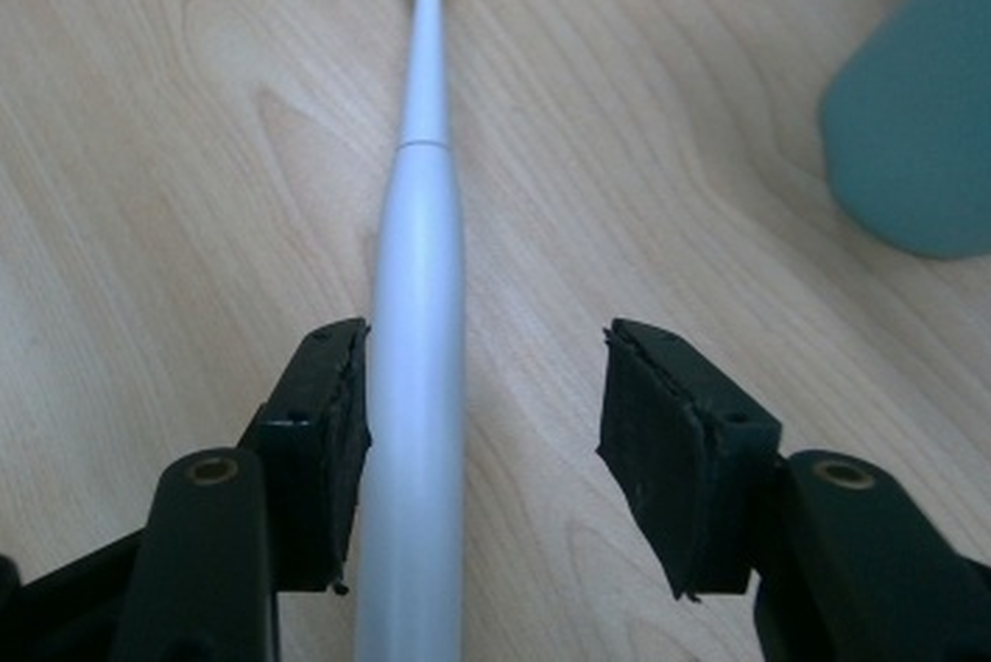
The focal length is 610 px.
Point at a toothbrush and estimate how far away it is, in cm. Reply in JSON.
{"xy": [411, 487], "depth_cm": 14.5}
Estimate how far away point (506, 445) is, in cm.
16.6
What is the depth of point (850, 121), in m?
0.17
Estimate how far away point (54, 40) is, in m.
0.19
